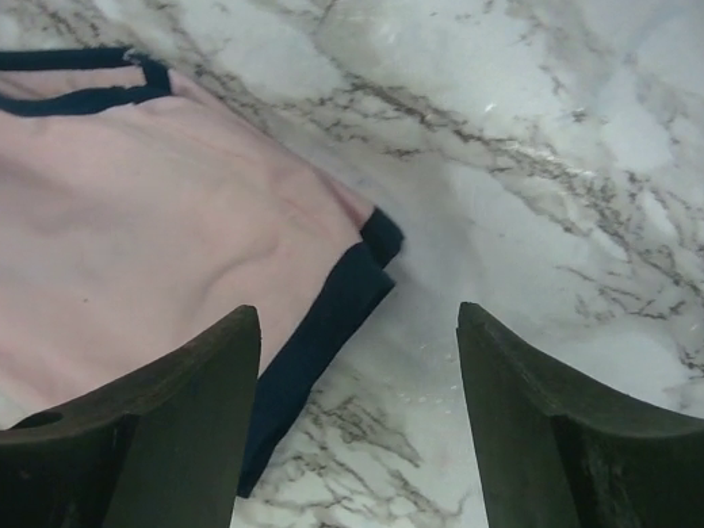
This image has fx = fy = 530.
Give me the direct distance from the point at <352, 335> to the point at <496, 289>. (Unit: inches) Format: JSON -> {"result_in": 2.1}
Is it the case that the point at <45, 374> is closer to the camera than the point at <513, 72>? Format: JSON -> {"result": false}
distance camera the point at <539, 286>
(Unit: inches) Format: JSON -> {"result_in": 7.3}
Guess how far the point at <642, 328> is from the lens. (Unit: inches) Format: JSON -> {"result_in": 7.2}
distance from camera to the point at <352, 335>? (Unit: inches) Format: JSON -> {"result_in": 7.5}
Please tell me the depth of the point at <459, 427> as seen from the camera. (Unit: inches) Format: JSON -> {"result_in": 8.0}
